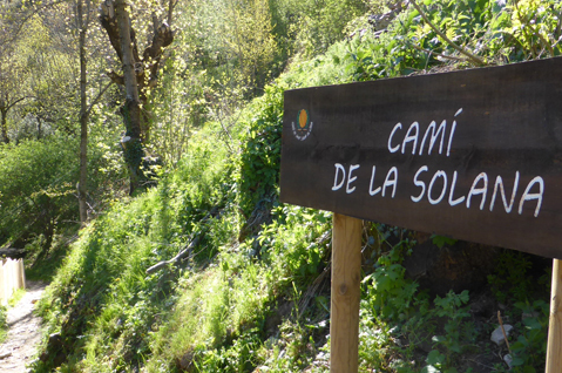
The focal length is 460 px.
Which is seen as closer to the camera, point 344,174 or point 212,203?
point 344,174

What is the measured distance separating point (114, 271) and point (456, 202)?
21.4 ft

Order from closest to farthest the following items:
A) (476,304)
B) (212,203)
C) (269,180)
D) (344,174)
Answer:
1. (344,174)
2. (476,304)
3. (269,180)
4. (212,203)

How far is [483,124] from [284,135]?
1129 millimetres

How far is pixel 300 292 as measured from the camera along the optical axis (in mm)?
3617

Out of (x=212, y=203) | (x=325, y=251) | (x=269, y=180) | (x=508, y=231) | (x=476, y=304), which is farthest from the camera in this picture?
(x=212, y=203)

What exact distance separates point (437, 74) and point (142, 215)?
723 centimetres

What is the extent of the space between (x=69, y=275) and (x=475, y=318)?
836 cm

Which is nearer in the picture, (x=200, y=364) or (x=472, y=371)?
(x=472, y=371)

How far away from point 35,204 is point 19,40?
1132 centimetres

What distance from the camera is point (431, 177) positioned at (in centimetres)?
164

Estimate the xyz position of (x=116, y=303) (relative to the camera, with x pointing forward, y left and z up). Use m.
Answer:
(6.13, 2.22, -1.57)

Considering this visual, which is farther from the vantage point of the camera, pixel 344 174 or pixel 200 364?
pixel 200 364

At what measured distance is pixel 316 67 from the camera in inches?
265

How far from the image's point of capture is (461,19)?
381 cm

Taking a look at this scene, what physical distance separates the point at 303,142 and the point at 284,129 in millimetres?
182

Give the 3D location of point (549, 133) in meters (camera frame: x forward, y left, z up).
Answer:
(1.31, -0.74, 0.15)

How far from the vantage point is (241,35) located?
72.6ft

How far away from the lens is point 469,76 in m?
1.51

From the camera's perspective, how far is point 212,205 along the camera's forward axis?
6.51m

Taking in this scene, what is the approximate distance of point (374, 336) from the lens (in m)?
2.81

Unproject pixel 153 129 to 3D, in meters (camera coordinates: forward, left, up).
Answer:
(10.06, 2.84, 1.26)

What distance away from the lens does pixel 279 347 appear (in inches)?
135
